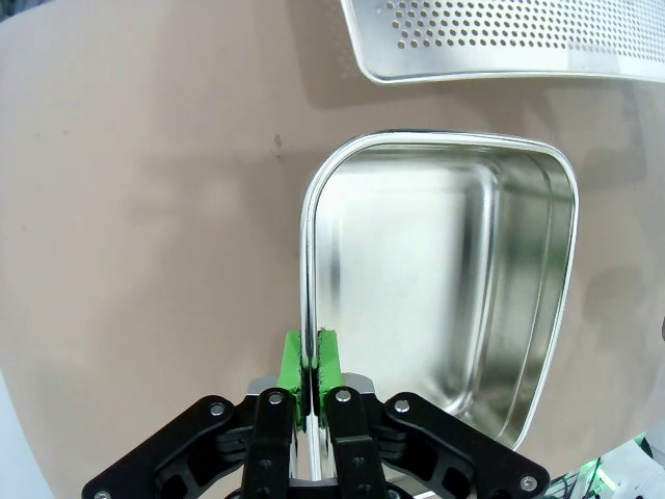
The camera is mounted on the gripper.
The real-world distance between the point at <274, 51> and the point at <90, 406> is approximately 363 mm.
The camera sees the point at <581, 213> at a depth of 332 mm.
From where the picture was taken, the point at <274, 51> is about 280 mm away.
The range from the camera to the point at <90, 406> is 293 mm.
The point at <588, 194> is at a depth of 330 mm.
The real-world distance between the point at <111, 194> and the point at <588, 194> is approximately 462 mm.
Of the point at <111, 194> and the point at <628, 287>, the one with the larger depth is the point at <628, 287>.
